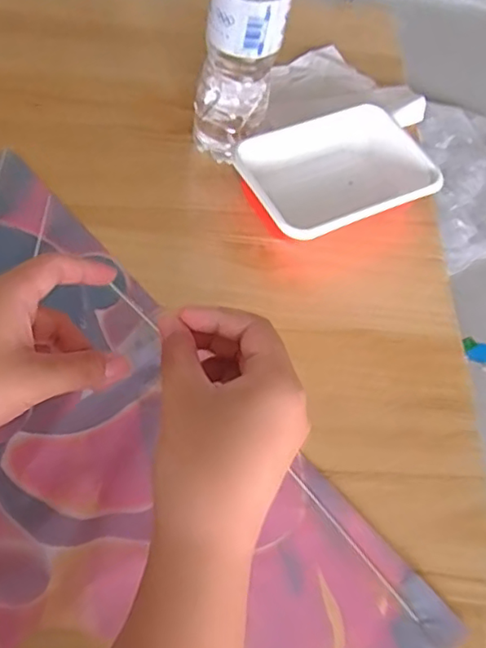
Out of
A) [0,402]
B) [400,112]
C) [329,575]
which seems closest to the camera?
[0,402]

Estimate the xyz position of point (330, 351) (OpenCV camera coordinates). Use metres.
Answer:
(0.067, 0.021, 0.475)

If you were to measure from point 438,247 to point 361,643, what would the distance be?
0.322 metres

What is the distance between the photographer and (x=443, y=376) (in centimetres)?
48.2

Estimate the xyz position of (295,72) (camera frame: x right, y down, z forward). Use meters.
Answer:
(0.053, -0.260, 0.621)

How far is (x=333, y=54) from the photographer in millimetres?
642

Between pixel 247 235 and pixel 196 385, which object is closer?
pixel 196 385

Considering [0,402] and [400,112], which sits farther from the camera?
[400,112]

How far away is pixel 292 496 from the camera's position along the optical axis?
41.6 centimetres

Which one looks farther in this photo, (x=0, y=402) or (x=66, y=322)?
(x=66, y=322)

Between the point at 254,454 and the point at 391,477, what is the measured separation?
0.198 meters

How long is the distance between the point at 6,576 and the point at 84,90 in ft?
1.400

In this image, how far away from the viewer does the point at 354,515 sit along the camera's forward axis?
0.423 metres

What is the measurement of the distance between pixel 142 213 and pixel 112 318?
0.102 metres

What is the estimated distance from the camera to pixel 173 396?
302 mm

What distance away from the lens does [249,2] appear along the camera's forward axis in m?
0.404

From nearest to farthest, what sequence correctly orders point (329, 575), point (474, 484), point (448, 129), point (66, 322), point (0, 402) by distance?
point (0, 402) → point (66, 322) → point (329, 575) → point (474, 484) → point (448, 129)

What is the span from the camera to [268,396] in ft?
0.956

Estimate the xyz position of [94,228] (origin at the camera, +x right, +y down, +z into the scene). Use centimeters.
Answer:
(-12.5, -8.0, 48.9)

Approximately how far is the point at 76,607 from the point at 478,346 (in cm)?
92.8

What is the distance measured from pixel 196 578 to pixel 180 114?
0.438 meters

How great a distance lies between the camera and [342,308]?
0.495 metres

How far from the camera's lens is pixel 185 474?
0.274 m
